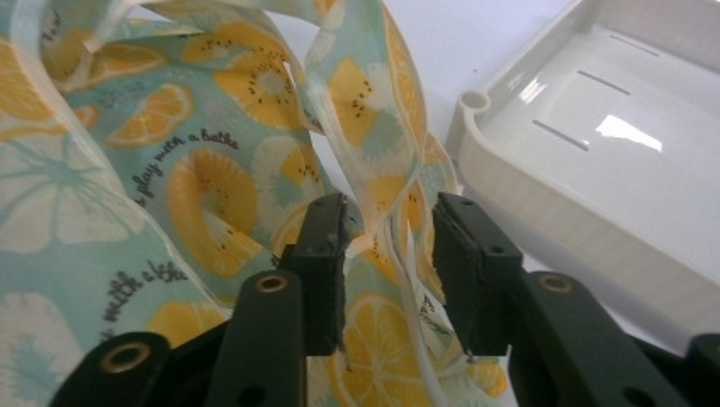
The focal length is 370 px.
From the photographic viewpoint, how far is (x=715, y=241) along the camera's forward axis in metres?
0.185

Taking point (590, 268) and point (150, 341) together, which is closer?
point (150, 341)

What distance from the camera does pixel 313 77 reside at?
117 millimetres

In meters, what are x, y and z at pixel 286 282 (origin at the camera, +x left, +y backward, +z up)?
(0.013, -0.068, -0.015)

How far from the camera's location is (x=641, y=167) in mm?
210

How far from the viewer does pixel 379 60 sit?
0.106 metres

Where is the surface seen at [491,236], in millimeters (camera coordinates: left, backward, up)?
(-28, -78, -7)

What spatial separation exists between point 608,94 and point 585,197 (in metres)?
0.090

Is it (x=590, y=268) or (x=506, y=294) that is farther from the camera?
(x=590, y=268)

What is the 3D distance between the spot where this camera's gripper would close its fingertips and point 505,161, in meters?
0.082

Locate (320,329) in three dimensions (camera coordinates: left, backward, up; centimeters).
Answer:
(0.8, -7.4, -2.5)

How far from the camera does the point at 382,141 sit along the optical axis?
0.341ft

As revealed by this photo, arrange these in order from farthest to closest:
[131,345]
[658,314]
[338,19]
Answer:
[658,314], [338,19], [131,345]

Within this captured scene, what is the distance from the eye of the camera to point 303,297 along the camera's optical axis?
68mm

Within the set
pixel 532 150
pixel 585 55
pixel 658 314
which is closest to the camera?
pixel 658 314

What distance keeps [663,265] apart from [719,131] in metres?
0.145

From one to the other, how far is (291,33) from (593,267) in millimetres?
245

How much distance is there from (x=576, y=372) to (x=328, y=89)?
0.096 meters

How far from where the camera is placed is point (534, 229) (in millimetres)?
185

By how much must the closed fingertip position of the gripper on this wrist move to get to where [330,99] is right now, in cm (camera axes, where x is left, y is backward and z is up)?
(1.8, -0.2, 3.9)

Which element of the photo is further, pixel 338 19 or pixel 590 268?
pixel 590 268

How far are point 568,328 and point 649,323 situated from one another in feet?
0.491

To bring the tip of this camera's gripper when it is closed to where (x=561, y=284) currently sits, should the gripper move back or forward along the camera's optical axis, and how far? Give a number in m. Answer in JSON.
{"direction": "back", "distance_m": 0.045}

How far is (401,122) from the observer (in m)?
0.101

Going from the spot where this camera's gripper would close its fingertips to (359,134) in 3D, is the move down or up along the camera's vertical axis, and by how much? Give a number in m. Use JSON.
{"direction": "up", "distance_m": 0.027}

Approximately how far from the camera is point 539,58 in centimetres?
23.0

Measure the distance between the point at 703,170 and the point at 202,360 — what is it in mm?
270
